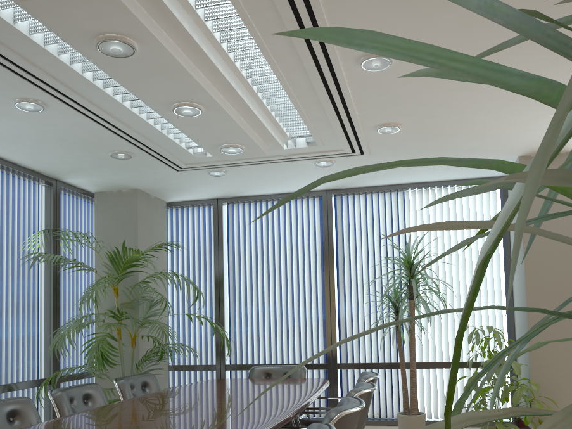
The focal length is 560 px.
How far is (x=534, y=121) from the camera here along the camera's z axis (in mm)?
5063

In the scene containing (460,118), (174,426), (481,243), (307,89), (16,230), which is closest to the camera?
(174,426)

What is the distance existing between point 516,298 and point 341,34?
21.9ft

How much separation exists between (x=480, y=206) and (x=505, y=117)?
226cm

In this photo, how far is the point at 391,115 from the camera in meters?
4.85

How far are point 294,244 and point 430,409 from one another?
2.74 m

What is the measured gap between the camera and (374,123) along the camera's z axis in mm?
5020

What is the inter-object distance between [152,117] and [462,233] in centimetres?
410

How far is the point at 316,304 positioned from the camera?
732cm

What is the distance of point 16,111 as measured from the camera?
15.2ft

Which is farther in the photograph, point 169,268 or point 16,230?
point 169,268

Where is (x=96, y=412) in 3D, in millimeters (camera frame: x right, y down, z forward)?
(-1277, 1326, 3661)

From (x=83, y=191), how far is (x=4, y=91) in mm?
2974

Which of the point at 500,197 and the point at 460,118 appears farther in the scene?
the point at 500,197

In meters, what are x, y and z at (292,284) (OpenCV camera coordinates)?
(0.08, 0.93, 7.45)

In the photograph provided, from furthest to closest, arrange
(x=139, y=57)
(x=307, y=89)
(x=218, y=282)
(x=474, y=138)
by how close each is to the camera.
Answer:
(x=218, y=282)
(x=474, y=138)
(x=307, y=89)
(x=139, y=57)

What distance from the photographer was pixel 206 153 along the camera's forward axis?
5835 millimetres

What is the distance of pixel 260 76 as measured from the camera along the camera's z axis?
4.10 metres

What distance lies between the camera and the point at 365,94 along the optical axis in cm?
440

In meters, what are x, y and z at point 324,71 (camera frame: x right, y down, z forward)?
(0.27, -0.97, 3.98)

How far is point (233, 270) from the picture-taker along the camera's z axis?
7.69 meters

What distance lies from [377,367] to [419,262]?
1.63m

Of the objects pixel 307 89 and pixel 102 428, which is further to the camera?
pixel 307 89
